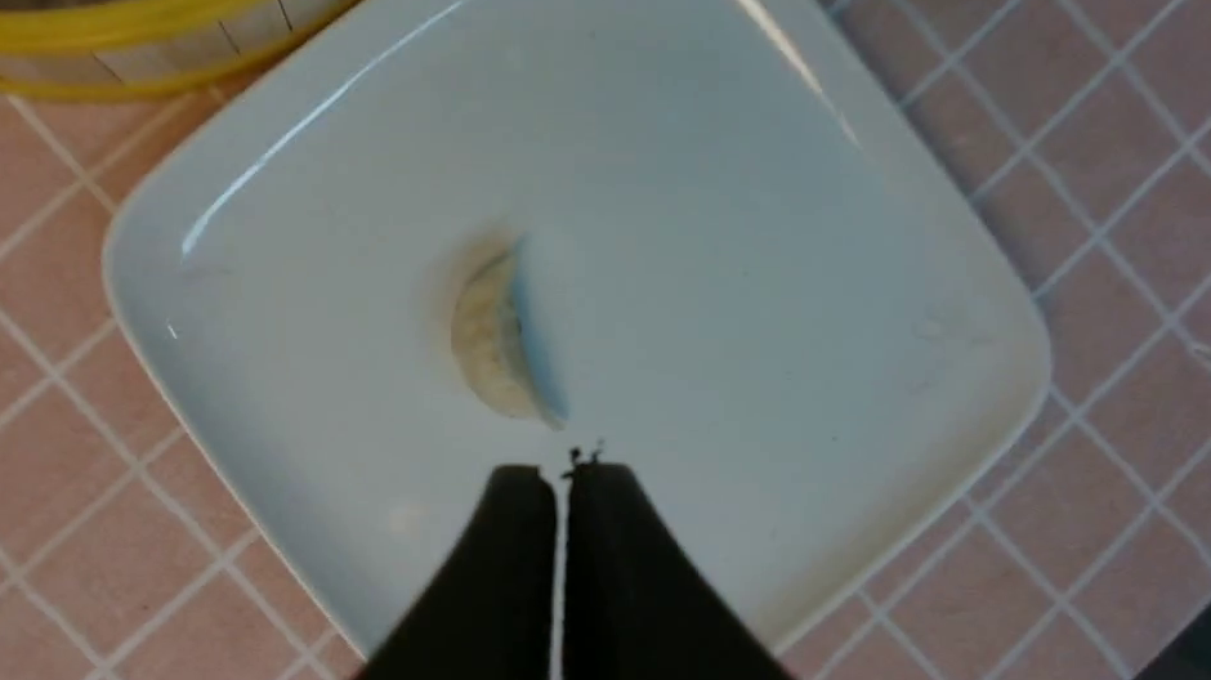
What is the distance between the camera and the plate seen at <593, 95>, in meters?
About 0.382 meters.
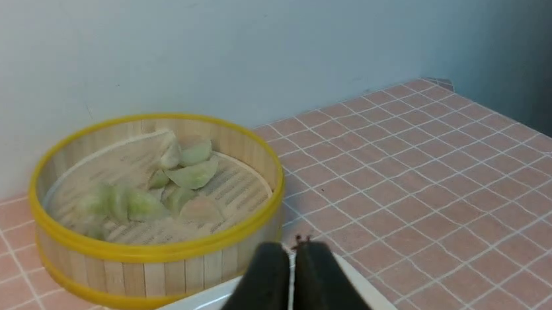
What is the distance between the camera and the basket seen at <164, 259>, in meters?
About 0.526 meters.
